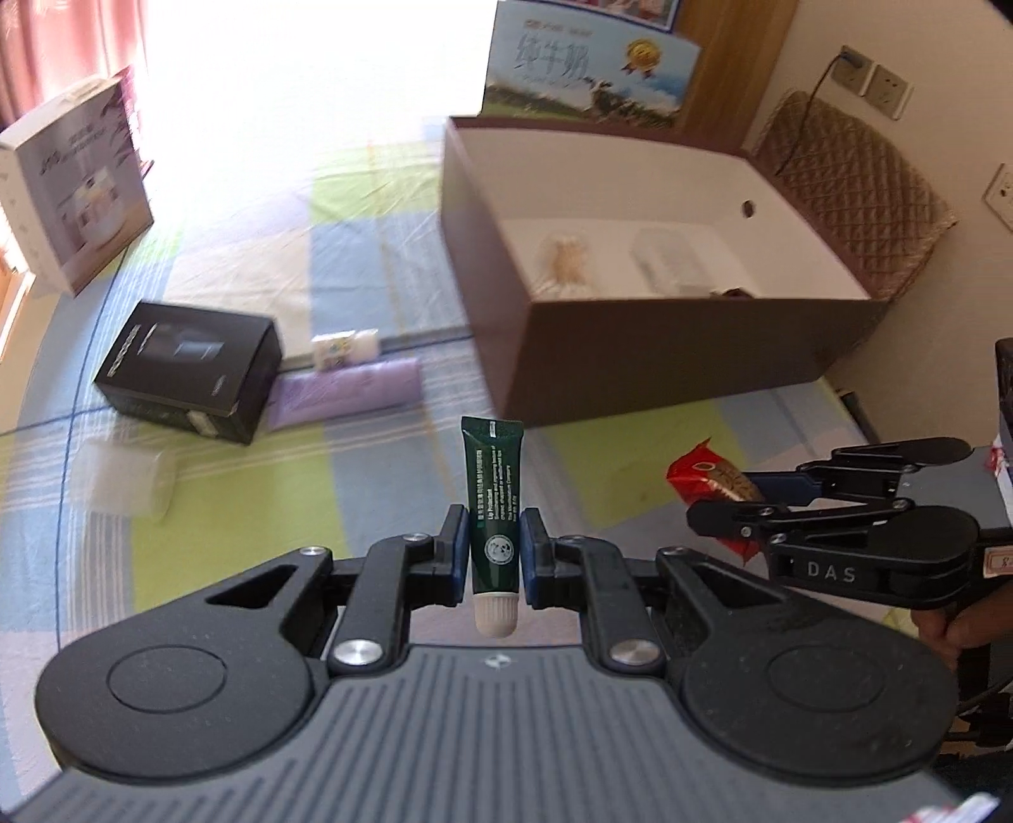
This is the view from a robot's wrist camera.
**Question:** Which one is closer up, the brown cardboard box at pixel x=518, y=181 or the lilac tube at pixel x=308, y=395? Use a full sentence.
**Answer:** In the depth comparison of the brown cardboard box at pixel x=518, y=181 and the lilac tube at pixel x=308, y=395, the closer one is the lilac tube.

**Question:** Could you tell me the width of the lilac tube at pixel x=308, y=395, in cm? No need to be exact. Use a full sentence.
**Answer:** The width of the lilac tube at pixel x=308, y=395 is 3 centimeters.

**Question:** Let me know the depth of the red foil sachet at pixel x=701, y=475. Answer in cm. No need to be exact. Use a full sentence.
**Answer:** Along the camera's viewing axis, the red foil sachet at pixel x=701, y=475 is 22 centimeters out.

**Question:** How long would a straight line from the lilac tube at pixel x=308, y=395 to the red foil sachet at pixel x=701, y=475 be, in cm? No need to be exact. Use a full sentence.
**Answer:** The vector from the lilac tube at pixel x=308, y=395 to the red foil sachet at pixel x=701, y=475 has a length of 24 centimeters.

